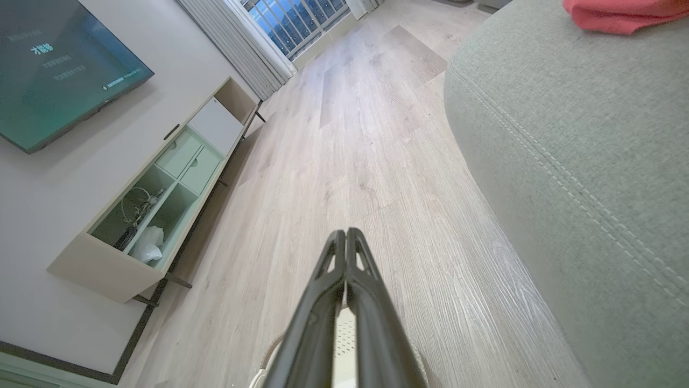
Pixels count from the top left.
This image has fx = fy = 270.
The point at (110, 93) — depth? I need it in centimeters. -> Its depth is about 168.5 centimeters.
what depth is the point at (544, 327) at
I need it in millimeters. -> Maybe 415 millimeters.
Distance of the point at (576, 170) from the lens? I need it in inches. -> I'd say 8.1 inches.
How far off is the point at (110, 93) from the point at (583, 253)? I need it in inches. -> Approximately 92.8 inches.
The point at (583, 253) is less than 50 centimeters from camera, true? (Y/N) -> Y
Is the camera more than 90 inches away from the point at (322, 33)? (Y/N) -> Y
